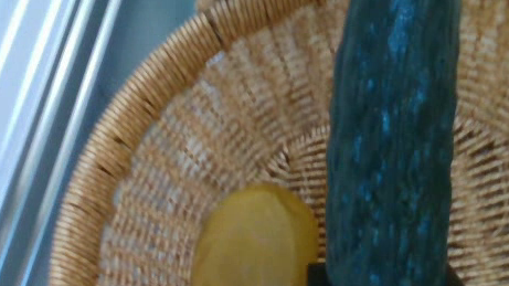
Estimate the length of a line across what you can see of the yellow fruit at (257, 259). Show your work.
Actual size ≈ 5.1 cm
Opposite edges: (193, 259), (317, 259)
Apparent size = 317 − 193 = 124 px
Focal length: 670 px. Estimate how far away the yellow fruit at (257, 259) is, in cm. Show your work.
Distance = focal length × actual size ÷ apparent size = 670 × 5.1 ÷ 124 = 27.6 cm
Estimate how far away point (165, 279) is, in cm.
32.4
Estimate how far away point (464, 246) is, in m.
0.296
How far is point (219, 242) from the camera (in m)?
0.273
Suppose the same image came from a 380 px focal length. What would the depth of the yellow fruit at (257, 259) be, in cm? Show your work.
Distance = focal length × actual size ÷ apparent size = 380 × 5.1 ÷ 124 = 15.6 cm
